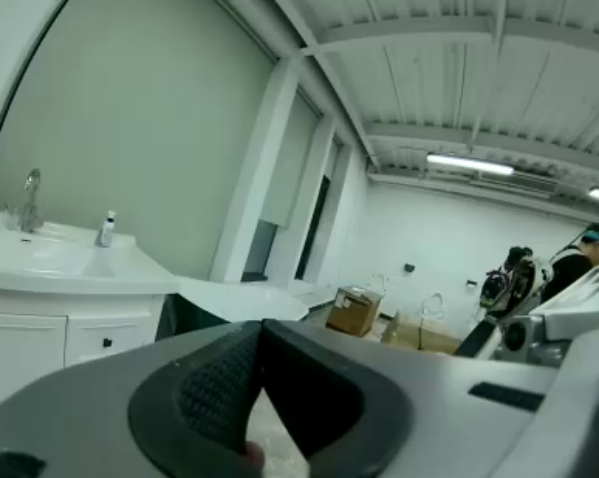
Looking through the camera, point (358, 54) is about 1.816 m away.
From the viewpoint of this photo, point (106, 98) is 0.770 m away.
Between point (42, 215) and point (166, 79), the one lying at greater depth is point (166, 79).
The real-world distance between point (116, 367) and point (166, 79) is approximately 1.498 m.
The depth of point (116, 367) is 0.058 m.
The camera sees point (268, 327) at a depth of 0.102 m.
